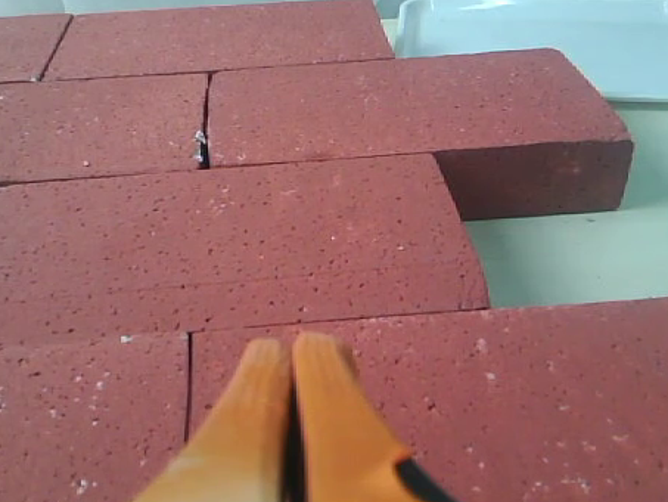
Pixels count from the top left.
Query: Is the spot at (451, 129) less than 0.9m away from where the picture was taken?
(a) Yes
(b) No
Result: a
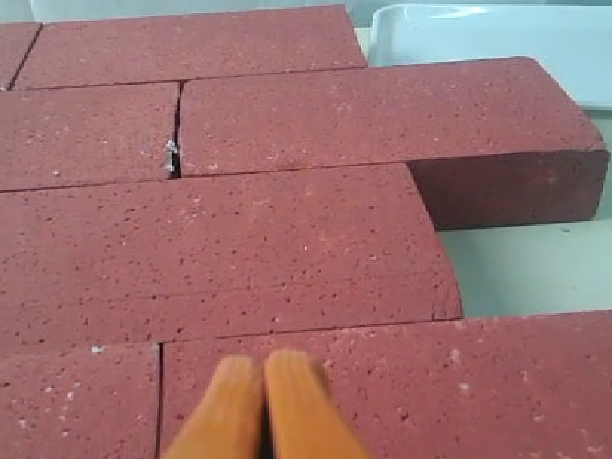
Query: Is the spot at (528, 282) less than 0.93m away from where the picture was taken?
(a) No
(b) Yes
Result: b
